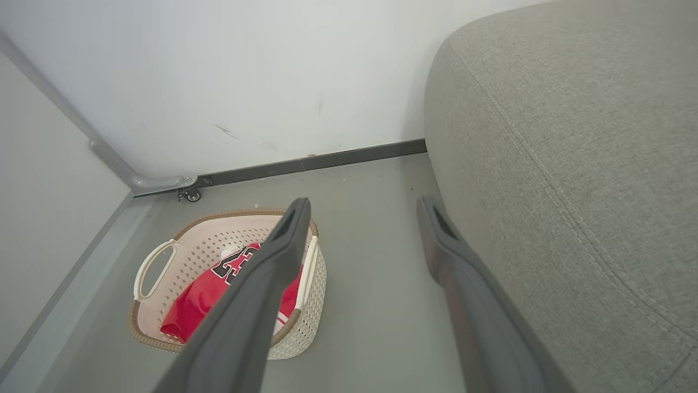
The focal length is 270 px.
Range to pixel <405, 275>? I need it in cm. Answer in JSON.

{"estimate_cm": 51.5}

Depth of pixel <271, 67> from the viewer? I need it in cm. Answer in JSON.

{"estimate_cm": 56.0}

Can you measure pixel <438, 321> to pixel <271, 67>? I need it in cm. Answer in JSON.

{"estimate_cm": 58.1}

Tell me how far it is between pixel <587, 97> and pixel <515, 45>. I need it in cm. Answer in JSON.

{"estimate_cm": 12.1}

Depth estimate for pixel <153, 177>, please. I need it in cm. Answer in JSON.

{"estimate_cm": 78.7}

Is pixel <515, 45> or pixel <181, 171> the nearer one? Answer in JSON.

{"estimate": "pixel <515, 45>"}

